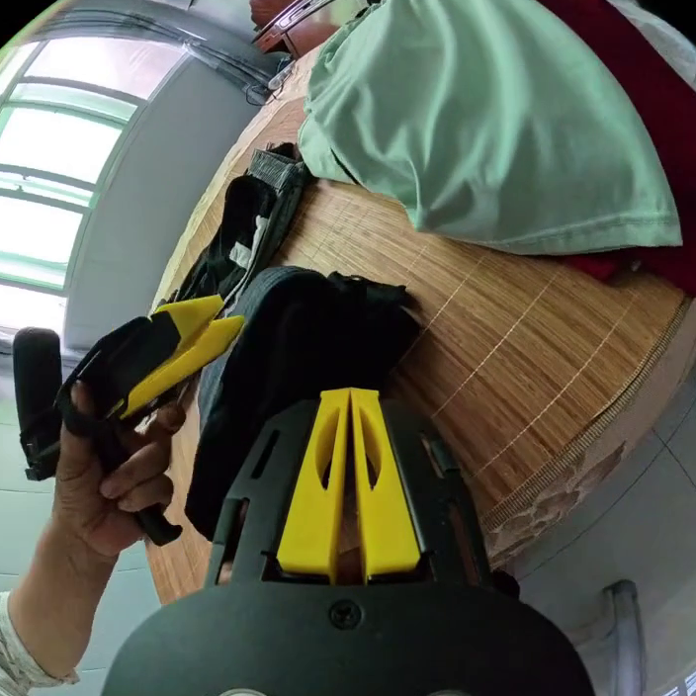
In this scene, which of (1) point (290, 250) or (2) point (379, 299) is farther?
(1) point (290, 250)

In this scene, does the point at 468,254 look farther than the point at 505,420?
Yes

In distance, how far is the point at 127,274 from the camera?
70.49 inches

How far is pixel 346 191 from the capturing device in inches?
18.99

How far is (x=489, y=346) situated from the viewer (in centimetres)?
25.5

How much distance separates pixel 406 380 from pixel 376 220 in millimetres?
255

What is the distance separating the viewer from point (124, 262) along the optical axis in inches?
68.07

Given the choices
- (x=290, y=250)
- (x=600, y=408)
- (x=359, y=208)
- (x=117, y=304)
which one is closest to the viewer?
(x=600, y=408)

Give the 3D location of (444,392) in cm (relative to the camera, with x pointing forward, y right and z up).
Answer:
(27.3, 10.0, -4.4)

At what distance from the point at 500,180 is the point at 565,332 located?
14.4 centimetres

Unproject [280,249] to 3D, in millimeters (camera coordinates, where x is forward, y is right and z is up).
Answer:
(583, -146, 218)

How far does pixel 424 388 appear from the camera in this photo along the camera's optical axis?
29.0cm

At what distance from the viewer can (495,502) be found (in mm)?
204

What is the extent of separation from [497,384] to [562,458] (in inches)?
3.62

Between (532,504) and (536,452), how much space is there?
53 mm

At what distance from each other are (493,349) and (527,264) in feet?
0.324

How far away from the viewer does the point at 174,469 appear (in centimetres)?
72.1

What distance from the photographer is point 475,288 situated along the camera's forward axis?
28.0 cm

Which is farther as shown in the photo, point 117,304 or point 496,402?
point 117,304

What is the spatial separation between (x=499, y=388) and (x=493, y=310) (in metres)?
0.079

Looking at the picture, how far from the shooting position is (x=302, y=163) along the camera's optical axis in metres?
0.552

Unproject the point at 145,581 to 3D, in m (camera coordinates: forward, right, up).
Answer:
(1.079, -1.408, -1.463)

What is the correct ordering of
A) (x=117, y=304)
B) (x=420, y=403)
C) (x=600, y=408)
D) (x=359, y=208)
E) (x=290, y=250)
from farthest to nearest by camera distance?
(x=117, y=304)
(x=290, y=250)
(x=359, y=208)
(x=420, y=403)
(x=600, y=408)
